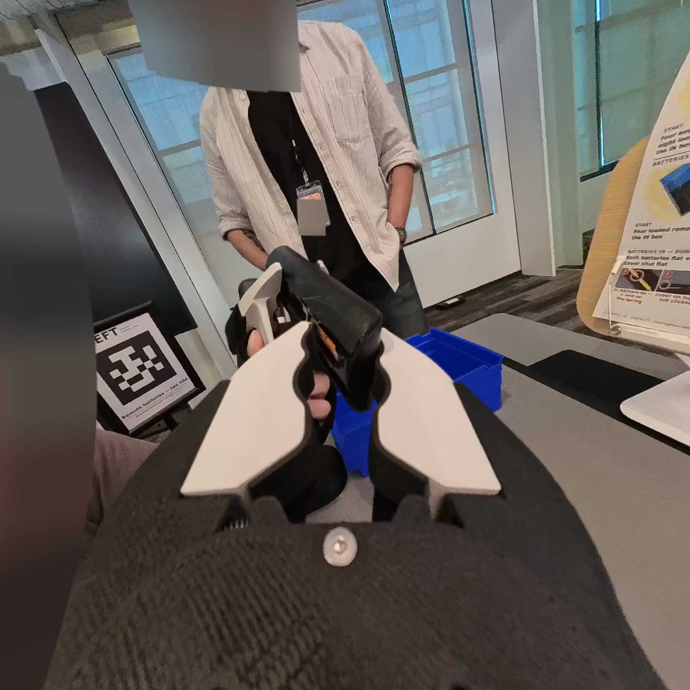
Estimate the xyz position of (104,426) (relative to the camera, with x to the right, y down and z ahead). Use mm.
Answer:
(-635, 216, 765)

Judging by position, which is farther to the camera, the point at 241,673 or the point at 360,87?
the point at 360,87

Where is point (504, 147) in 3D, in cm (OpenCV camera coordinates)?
(160.1, -198.9, 291.5)

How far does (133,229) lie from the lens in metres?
1.20

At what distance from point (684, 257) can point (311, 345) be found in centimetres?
42.9

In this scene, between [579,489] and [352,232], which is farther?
[352,232]

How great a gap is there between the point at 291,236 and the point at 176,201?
2349mm

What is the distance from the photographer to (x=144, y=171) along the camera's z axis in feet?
7.68

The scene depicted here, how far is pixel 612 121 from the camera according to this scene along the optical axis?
3138 millimetres

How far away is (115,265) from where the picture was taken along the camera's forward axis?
3.989 ft

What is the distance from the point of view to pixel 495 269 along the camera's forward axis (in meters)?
3.29

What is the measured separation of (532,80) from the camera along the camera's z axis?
2467 mm

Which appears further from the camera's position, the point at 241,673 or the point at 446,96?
the point at 446,96

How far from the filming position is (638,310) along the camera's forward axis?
346 millimetres

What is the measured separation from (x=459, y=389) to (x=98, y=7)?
3.42 metres

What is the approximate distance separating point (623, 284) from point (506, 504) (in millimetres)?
450

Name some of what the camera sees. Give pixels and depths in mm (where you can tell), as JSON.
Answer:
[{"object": "person", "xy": [299, 168], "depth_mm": 695}, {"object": "blue bin", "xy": [478, 367]}, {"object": "bench", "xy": [560, 466], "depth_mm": 375}]

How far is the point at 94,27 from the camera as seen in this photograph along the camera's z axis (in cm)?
202.7
